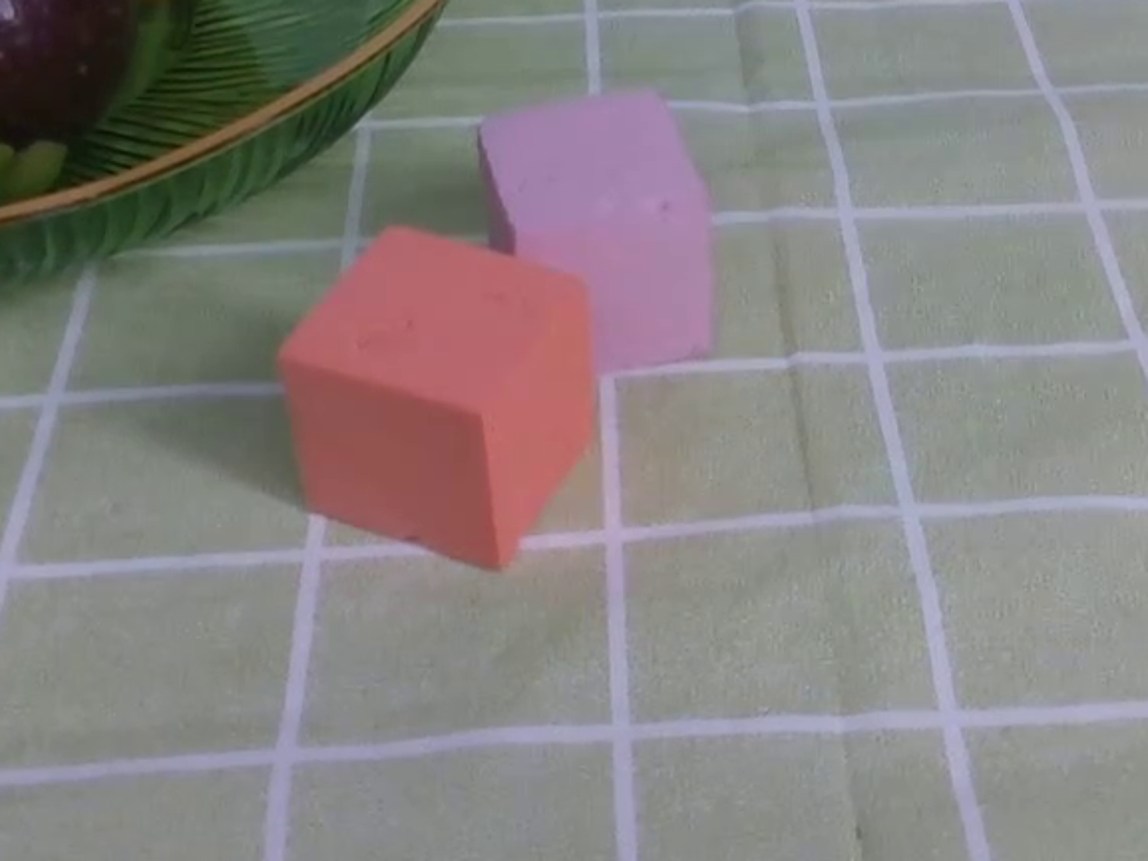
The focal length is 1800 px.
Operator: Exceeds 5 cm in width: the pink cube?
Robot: No
